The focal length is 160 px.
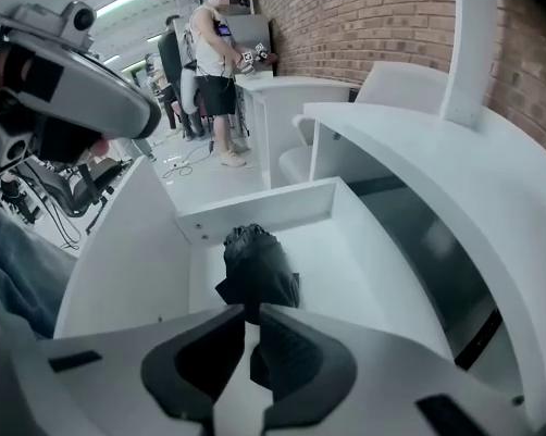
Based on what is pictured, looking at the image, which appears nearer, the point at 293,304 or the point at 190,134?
the point at 293,304

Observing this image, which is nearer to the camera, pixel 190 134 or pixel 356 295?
pixel 356 295

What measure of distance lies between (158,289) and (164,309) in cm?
2.6

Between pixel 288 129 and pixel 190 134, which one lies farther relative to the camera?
pixel 190 134

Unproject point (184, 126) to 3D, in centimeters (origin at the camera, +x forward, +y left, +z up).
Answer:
(212.6, 131.3, 142.7)

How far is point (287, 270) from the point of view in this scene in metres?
0.205

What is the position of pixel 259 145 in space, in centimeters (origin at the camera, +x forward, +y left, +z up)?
(112.1, 8.7, 51.9)

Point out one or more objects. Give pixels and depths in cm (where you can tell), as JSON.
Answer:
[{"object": "black folded umbrella", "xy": [255, 268], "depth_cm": 17.3}, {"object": "person", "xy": [215, 51]}, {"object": "open white drawer", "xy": [355, 253], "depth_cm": 25.9}]

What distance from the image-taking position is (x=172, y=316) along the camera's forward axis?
0.164m

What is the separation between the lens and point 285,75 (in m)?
1.480

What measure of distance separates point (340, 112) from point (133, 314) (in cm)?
30.6

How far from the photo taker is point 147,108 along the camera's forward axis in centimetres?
6.1

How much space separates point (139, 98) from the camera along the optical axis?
0.184 ft

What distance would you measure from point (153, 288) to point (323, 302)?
0.731 ft

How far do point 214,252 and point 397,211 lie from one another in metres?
0.380

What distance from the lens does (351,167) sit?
29.6 cm

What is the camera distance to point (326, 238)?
11.55 inches

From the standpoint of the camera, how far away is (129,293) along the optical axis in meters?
0.108
